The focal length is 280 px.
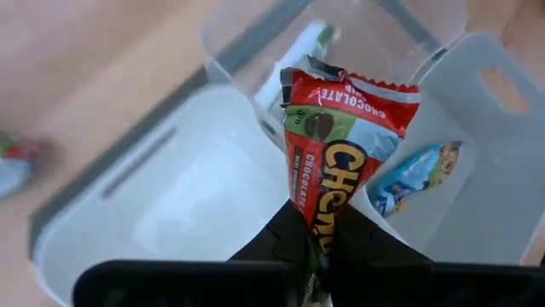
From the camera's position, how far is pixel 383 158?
7.9 cm

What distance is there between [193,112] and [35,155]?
12.3 cm

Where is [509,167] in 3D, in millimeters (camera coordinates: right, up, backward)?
(234, -11, -272)

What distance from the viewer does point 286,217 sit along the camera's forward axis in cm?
8.1

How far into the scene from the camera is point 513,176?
26.0cm

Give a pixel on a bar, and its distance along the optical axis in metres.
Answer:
(13,162), 0.181 metres

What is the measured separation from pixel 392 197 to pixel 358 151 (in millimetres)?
191

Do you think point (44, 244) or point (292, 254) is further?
point (44, 244)

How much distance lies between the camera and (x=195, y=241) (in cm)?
20.9

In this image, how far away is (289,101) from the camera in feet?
0.278

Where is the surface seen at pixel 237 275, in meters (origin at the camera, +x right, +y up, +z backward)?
(-0.005, -0.015, -0.034)

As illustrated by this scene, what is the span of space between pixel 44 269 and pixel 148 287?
0.134 meters

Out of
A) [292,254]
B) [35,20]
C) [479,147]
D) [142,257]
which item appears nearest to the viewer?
[292,254]

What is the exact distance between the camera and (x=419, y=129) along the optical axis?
0.298m

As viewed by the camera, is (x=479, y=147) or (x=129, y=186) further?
(x=479, y=147)

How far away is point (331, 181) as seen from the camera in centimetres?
7.9

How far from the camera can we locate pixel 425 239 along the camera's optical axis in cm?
27.5
